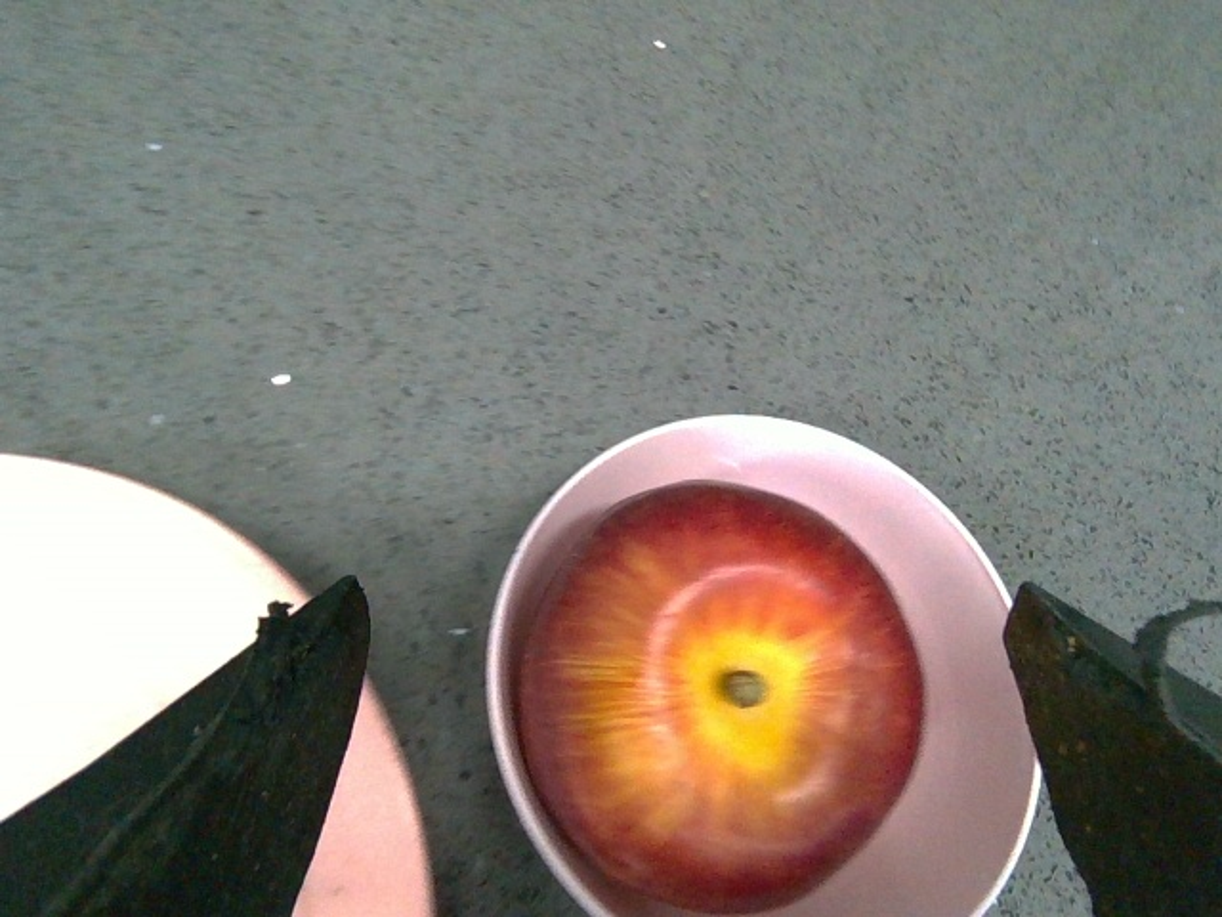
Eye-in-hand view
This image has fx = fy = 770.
Operator: Tell me if the apple located at x=718, y=696 would slide into a 11 cm opening without touching the sides.
Robot: Yep.
Operator: The plate located at x=134, y=593 and the apple located at x=718, y=696: which one is nearer to the camera?
Robot: The apple.
